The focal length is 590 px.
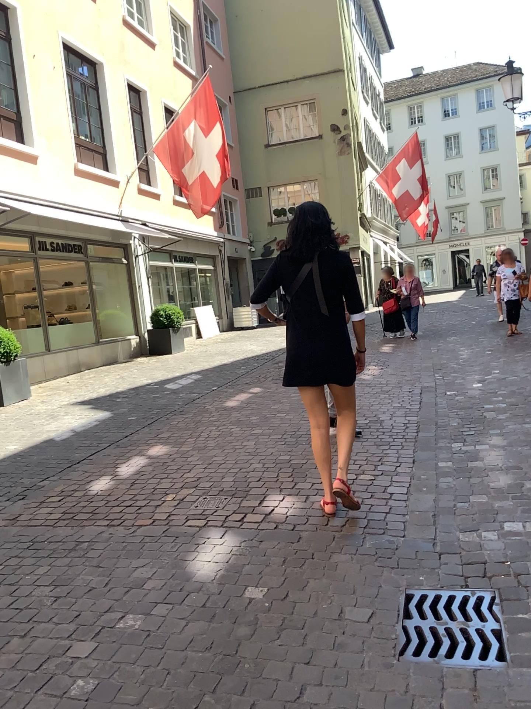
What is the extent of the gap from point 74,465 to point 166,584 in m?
2.49

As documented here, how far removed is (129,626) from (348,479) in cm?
190

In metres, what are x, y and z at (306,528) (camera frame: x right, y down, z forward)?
(0.22, 0.94, 3.16)

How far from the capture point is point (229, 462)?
4488 mm

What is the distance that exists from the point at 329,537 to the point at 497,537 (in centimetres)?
82

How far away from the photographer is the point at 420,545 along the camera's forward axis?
2.89 metres

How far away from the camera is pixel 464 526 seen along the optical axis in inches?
120

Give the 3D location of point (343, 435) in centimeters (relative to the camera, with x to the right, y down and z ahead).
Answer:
(43, 46, 332)

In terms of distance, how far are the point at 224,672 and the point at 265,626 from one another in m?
0.31

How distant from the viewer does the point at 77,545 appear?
318 centimetres

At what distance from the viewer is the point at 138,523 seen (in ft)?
11.2

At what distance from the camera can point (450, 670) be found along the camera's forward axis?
198 centimetres

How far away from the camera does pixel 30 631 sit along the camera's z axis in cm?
237

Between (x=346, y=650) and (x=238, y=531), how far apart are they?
1166 mm

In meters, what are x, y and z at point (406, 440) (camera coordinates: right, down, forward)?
(1.10, 0.69, 4.66)

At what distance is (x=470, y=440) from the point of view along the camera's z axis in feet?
14.5

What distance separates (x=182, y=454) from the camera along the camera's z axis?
4859mm
